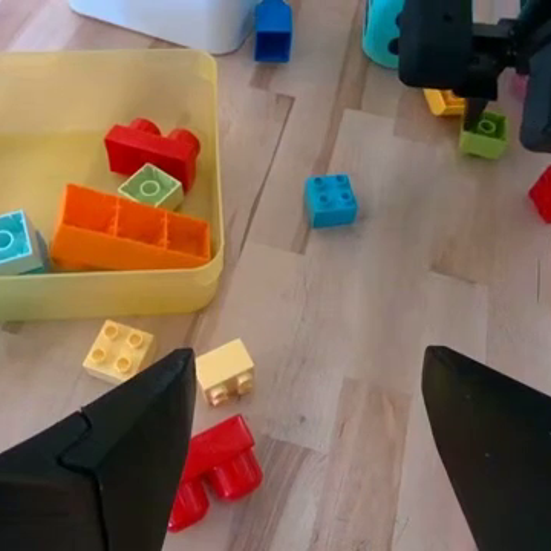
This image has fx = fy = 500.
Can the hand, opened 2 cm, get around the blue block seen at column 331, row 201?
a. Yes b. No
b. No

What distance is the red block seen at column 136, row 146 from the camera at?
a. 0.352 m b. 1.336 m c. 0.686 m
a. 0.352 m

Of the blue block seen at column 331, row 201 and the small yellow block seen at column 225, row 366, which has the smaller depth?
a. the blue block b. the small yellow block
b. the small yellow block

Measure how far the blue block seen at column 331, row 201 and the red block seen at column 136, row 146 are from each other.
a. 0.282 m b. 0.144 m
b. 0.144 m

